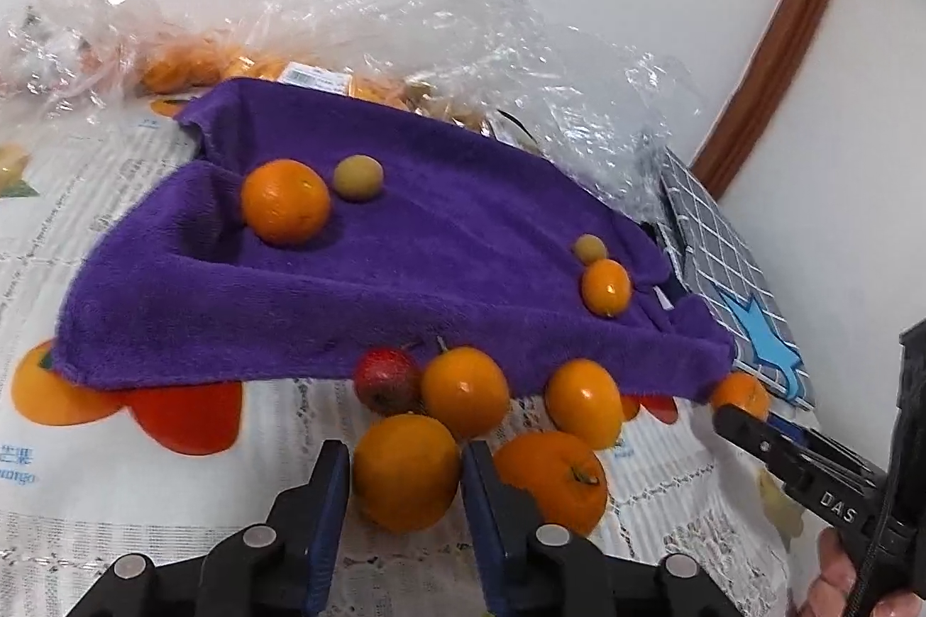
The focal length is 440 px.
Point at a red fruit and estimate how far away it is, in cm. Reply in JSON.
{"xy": [385, 379], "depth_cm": 14.5}
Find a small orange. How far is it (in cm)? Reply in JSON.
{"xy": [406, 481], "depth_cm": 11.2}
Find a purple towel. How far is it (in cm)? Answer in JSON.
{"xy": [411, 262], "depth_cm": 21.5}
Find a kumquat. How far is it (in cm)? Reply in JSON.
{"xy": [608, 287], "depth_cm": 24.2}
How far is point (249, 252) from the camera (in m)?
0.178
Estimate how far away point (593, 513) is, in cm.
11.7
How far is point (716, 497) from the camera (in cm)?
19.1
